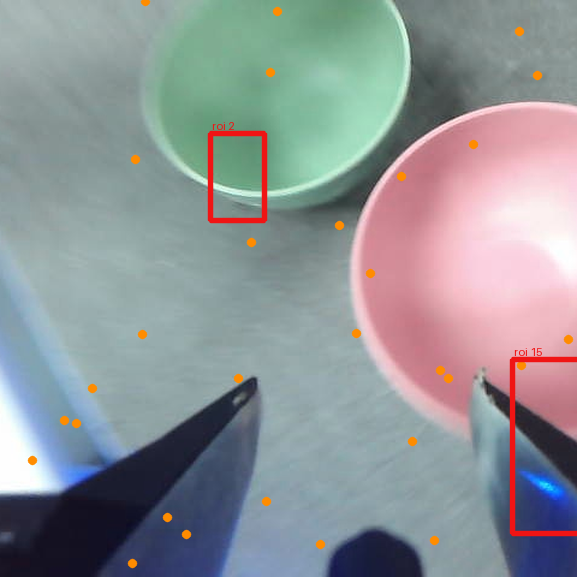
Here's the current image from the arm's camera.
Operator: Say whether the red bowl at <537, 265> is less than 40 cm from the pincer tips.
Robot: yes
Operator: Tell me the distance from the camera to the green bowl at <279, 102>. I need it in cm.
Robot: approx. 36.2 cm
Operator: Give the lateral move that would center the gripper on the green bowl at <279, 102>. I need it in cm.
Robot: left by 5.7 cm
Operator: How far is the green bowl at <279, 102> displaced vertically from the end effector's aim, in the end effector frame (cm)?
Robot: up by 5.6 cm
